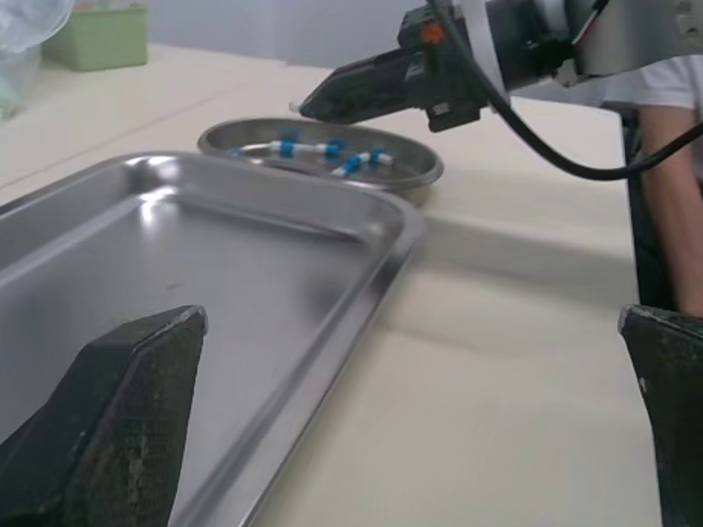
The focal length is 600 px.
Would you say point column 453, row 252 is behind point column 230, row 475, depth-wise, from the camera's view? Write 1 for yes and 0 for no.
1

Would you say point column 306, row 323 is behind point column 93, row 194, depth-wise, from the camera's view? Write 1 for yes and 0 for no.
0

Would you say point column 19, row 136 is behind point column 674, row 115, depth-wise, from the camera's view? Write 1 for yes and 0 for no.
0

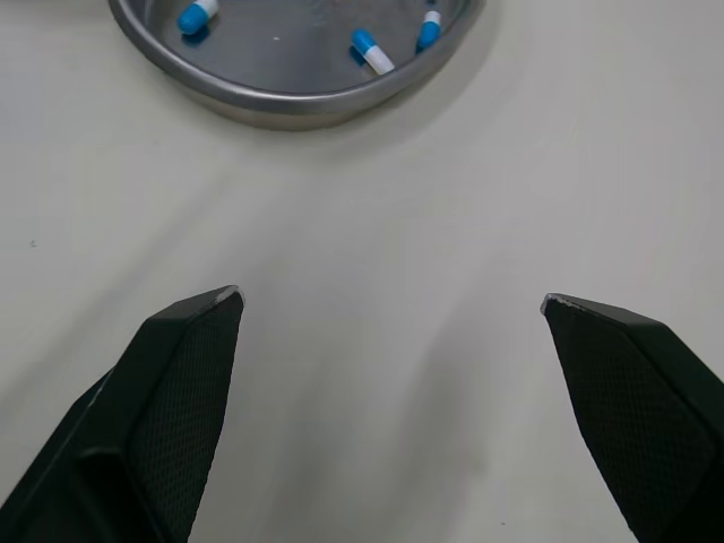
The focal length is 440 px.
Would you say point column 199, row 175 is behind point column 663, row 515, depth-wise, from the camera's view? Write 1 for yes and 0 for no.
1

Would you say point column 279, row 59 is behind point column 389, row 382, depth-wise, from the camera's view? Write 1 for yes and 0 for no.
1

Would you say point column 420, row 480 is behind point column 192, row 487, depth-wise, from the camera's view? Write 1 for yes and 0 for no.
1

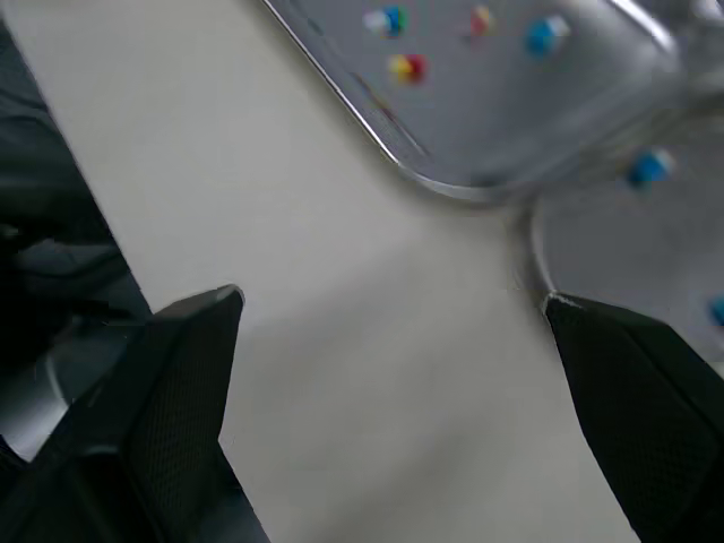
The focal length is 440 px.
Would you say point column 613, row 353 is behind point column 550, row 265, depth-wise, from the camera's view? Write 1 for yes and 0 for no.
0

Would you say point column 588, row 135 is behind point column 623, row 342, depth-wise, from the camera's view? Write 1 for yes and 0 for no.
1

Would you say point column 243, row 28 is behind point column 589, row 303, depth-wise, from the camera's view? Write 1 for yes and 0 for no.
1

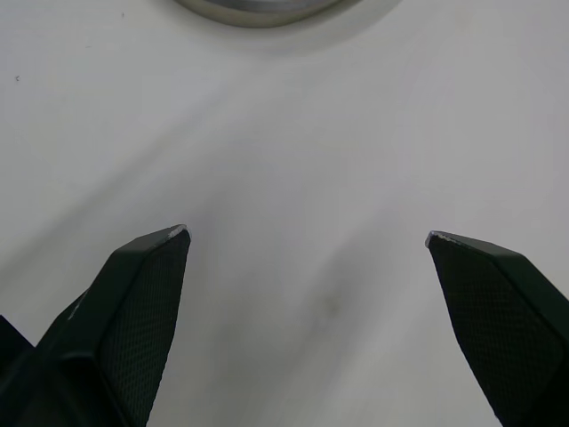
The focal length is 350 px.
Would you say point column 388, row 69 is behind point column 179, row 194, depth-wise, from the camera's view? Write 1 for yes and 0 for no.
1

